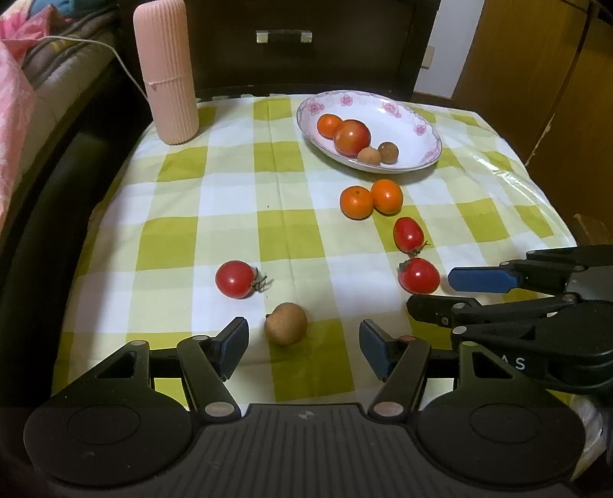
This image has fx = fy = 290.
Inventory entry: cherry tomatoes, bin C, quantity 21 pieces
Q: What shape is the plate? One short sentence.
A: The plate is round.
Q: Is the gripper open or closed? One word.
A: Open
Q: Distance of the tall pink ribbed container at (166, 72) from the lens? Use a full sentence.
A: Seen from the camera, the tall pink ribbed container at (166, 72) lies at a depth of 233 mm.
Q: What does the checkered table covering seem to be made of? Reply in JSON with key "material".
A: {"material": "fabric"}
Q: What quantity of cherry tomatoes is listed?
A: 21 pieces
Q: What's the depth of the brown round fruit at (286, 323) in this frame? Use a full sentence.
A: From the look of it, the brown round fruit at (286, 323) is 188 mm from the camera.
